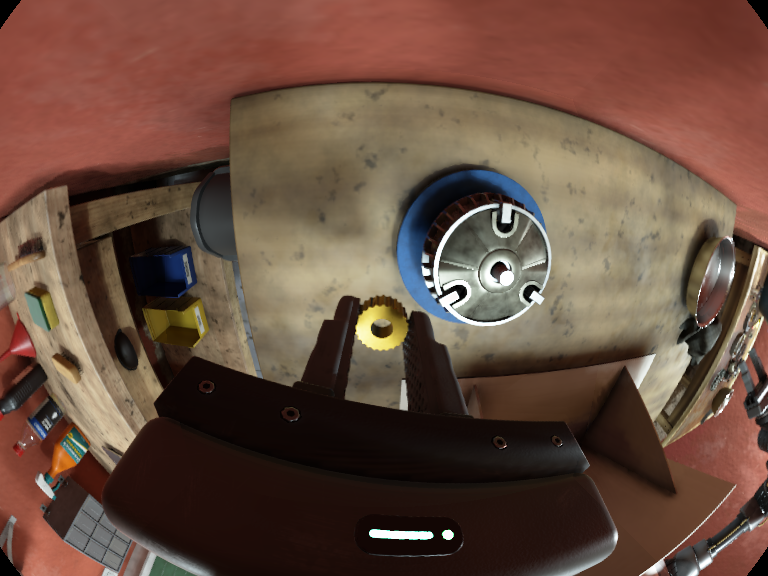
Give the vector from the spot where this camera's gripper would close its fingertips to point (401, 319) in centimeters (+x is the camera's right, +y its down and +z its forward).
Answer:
(1.0, -0.1, -1.1)

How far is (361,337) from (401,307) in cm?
2.6

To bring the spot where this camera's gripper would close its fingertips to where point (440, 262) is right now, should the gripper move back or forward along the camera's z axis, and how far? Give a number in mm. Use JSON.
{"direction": "forward", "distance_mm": 31}

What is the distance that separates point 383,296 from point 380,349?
0.029 meters

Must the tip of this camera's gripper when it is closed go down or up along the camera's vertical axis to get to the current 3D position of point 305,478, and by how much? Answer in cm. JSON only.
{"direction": "down", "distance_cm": 1.7}

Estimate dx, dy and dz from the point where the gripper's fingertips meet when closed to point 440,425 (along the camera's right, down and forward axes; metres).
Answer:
(0.015, 0.016, -0.091)

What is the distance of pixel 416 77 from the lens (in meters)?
0.173

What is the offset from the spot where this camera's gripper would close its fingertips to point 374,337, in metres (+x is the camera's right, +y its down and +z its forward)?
(-0.004, 0.009, -0.007)

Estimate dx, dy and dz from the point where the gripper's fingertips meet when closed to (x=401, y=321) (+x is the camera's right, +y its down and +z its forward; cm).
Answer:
(1.0, 0.0, -1.1)

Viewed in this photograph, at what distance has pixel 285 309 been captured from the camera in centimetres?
25.9

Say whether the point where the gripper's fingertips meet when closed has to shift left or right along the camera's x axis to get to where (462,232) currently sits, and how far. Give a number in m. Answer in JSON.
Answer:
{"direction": "right", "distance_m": 0.052}

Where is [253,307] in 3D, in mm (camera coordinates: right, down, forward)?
(-131, 20, 259)

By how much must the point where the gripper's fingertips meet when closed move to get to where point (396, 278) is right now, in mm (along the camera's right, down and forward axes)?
(12, -26, 95)

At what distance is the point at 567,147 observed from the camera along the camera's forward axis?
19.5cm

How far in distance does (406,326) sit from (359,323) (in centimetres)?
2.4

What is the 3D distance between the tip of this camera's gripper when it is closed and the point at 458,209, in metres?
0.095

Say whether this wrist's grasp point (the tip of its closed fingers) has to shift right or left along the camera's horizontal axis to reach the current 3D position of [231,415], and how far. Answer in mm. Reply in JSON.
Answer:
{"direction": "left", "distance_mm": 31}

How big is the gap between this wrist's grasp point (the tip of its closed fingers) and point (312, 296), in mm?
121

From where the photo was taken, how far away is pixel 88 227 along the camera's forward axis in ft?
0.961

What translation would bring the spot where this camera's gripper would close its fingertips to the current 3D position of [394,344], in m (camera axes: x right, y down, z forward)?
(0.007, 0.013, -0.006)
